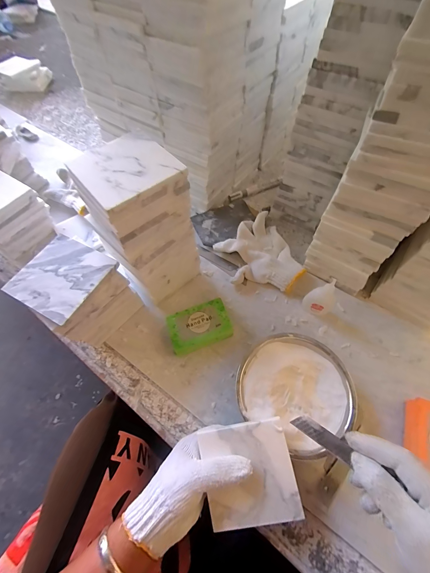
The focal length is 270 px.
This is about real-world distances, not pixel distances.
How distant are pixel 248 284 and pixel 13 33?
4.917 feet

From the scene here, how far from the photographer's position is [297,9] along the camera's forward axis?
1.434ft

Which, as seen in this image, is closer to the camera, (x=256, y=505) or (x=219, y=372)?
(x=256, y=505)

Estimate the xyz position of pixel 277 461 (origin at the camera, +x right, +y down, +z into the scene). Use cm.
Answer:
(7.0, 19.7, 29.9)

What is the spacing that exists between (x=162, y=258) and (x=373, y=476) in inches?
13.04

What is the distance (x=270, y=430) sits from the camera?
307 mm

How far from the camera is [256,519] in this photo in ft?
0.956

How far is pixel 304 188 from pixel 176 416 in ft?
1.440

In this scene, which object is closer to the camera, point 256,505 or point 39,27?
point 256,505

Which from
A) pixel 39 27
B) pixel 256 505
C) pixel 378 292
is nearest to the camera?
pixel 256 505

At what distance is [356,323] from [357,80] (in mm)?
341

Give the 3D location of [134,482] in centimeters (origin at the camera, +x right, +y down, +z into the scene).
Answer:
(-10.5, 25.4, 34.7)

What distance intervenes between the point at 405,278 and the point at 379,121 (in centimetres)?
23.2

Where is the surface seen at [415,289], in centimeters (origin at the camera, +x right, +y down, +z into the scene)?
(29.7, 0.4, 39.1)

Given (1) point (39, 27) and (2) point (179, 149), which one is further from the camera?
(1) point (39, 27)

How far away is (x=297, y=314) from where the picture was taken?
440 mm

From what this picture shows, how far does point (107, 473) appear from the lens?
333 mm

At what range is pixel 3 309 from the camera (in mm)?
1409

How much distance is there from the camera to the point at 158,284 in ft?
1.348

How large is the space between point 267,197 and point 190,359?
1.329 feet

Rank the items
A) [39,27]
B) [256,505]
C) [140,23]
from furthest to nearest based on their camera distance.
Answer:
[39,27] → [140,23] → [256,505]

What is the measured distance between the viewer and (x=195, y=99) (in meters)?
0.382

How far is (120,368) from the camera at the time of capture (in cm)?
41.7
